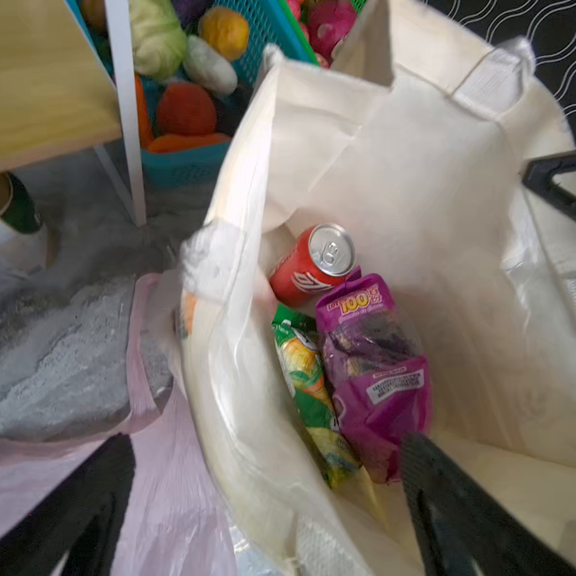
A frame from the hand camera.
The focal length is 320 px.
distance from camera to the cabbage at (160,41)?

around 37.5 cm

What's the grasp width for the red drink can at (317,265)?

around 5.9 cm

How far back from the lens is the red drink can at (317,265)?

around 32.2 cm

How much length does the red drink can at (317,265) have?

around 10.5 cm

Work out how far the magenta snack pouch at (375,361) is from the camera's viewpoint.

around 29.0 cm

